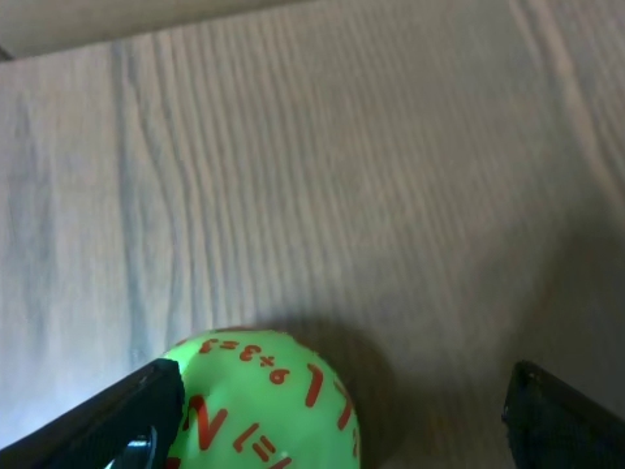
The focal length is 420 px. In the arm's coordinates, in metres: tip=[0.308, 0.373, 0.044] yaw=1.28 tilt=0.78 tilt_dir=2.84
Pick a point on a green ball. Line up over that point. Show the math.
Green ball: pixel (270, 412)
Going straight down, the gripper lands at: (333, 384)
Offset right in the picture: about -0.014 m
Offset up in the picture: about -0.006 m
Picture right, in the arm's axes = (cos(yaw), sin(yaw)) = (cos(1.28), sin(1.28)) = (0.287, 0.958)
Picture up, in the arm's axes = (-sin(yaw), cos(yaw)) = (-0.958, 0.287)
Move = offset right * picture right + offset up * picture up = -0.014 * (0.287, 0.958) + (-0.006) * (-0.958, 0.287) = (0.002, -0.015) m
Goal = tip + move = (0.308, 0.373) + (0.002, -0.015) = (0.310, 0.358) m
Distance to move = sqrt(0.002^2 + (-0.015)^2) = 0.015 m
Lined up to begin with (within 0.02 m)? 0.015 < 0.02, so yes
